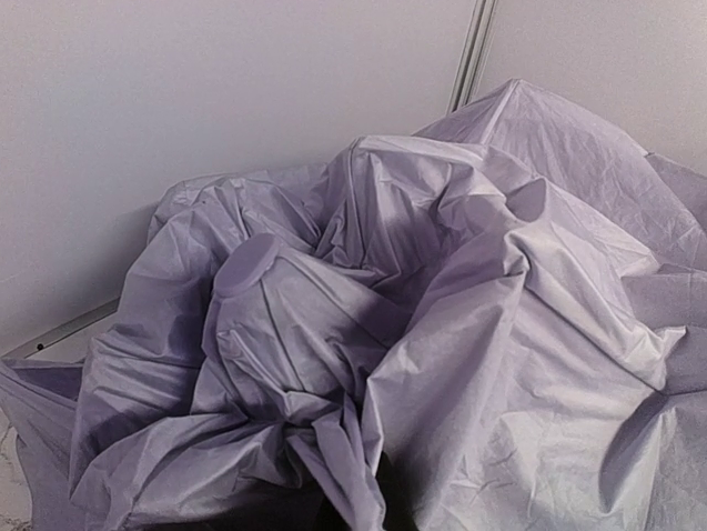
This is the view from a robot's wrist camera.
Which one is closer to the lens, point (466, 13) or point (275, 139), in this image? Answer in a sentence. Answer: Of the two, point (466, 13) and point (275, 139), the one nearest the camera is point (275, 139).
In terms of depth, which comes first from the camera: point (242, 33) or point (278, 120)? Answer in a sentence. Answer: Looking at point (242, 33) and point (278, 120), the camera sits closer to point (242, 33).
Which is farther away in this picture, point (59, 240) or point (214, 124)? Answer in a sentence. Answer: In terms of distance to the camera, between point (59, 240) and point (214, 124) the larger belongs to point (214, 124).
How far does point (214, 124) sit from point (59, 240)? Answer in a sentence. Answer: The direct distance between point (59, 240) and point (214, 124) works out to 22.2 cm.
What's the distance to point (340, 500) from the camera position? Tell me briefly. Answer: The z-distance from the camera to point (340, 500) is 6.7 cm.
Give me the direct distance from point (242, 33) to point (278, 120). Tell me briefly. Answer: The estimated distance from point (278, 120) to point (242, 33) is 13.1 cm.
